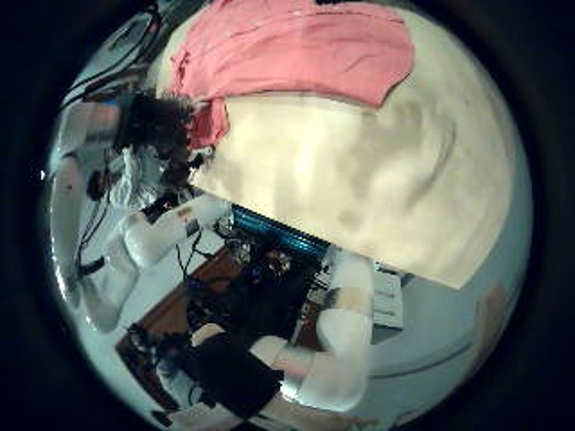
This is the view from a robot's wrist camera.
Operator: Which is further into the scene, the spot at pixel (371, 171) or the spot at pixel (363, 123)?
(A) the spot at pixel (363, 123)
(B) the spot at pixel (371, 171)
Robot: B
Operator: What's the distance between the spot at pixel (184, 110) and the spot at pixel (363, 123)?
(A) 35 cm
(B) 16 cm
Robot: A
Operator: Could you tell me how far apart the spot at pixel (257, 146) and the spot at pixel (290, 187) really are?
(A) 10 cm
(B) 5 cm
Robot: A
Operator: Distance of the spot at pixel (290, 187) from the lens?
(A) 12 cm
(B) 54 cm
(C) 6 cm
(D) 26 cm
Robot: D
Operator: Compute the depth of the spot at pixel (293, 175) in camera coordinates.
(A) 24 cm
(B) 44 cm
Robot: A
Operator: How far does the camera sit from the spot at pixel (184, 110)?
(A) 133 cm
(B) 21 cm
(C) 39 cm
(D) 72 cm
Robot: B
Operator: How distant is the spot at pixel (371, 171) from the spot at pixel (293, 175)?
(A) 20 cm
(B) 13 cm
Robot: B
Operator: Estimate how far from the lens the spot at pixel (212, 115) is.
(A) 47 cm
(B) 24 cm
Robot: B
